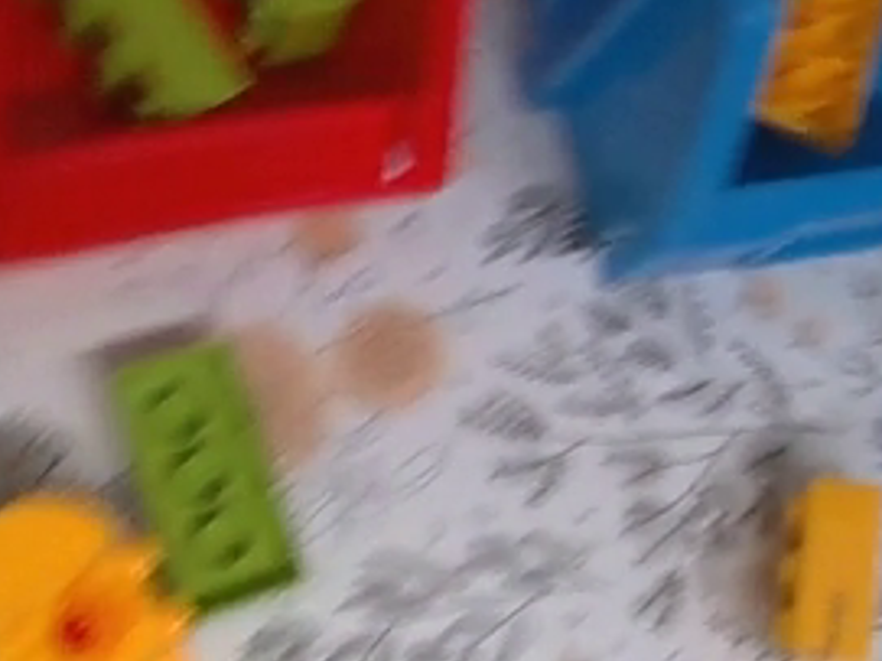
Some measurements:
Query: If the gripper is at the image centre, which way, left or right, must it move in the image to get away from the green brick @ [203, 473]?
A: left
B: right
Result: B
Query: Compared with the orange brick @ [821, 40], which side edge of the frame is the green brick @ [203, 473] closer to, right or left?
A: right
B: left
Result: B
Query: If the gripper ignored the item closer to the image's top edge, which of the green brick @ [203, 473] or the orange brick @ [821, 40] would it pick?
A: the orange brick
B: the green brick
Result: B
